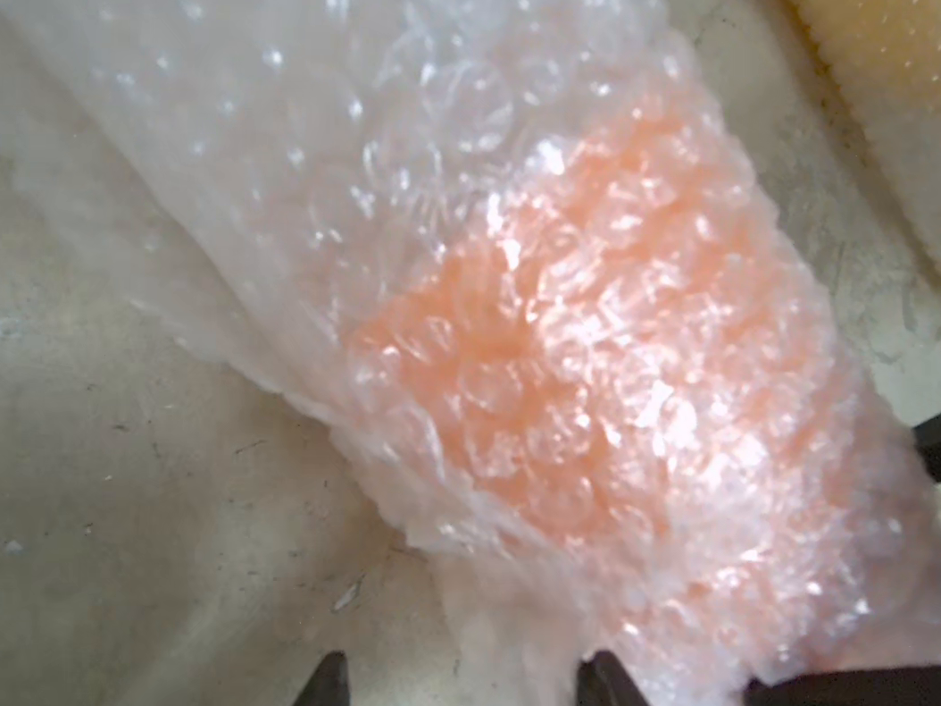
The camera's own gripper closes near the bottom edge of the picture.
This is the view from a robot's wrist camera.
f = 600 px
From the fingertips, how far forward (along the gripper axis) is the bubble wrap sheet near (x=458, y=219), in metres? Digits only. 0.026
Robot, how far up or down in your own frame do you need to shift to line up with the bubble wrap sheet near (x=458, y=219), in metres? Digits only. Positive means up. +0.064
